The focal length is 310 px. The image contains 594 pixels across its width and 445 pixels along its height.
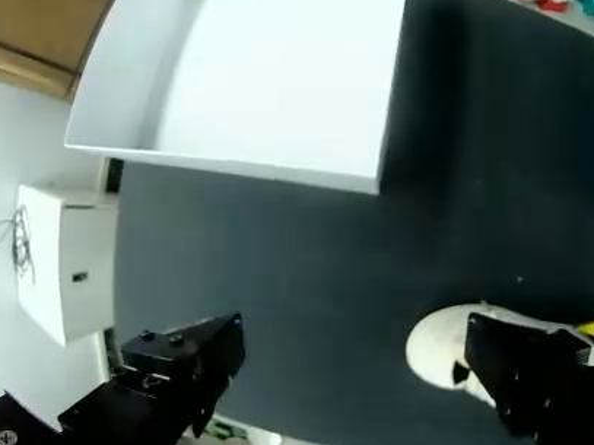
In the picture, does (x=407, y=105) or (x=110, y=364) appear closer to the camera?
(x=407, y=105)

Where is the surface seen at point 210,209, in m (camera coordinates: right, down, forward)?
(-0.113, -0.016, 0.394)

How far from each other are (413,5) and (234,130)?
0.297 m

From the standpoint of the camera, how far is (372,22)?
1.090ft

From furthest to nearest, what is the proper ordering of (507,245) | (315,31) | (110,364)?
1. (110,364)
2. (315,31)
3. (507,245)

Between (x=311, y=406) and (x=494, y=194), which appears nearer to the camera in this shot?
(x=494, y=194)

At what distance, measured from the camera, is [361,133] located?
0.341m

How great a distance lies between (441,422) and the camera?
0.319 metres

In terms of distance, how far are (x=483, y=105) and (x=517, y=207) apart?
0.432ft

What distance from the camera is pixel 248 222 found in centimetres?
38.0

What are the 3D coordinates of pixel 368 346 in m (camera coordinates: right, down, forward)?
(0.082, 0.151, 0.344)

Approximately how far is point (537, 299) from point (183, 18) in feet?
2.211

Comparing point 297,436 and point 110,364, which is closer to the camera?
point 297,436

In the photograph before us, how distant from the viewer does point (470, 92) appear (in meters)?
0.306

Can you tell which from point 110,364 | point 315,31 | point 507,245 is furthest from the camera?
point 110,364

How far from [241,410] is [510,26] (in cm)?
67.4

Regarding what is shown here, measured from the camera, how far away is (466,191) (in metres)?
0.312

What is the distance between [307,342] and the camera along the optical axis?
0.364 metres

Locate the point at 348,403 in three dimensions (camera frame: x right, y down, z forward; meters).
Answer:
(0.057, 0.238, 0.352)

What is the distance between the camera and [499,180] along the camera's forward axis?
0.985 feet

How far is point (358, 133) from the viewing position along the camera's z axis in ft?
1.122

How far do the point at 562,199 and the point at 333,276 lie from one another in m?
0.306

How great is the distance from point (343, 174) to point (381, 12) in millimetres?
285
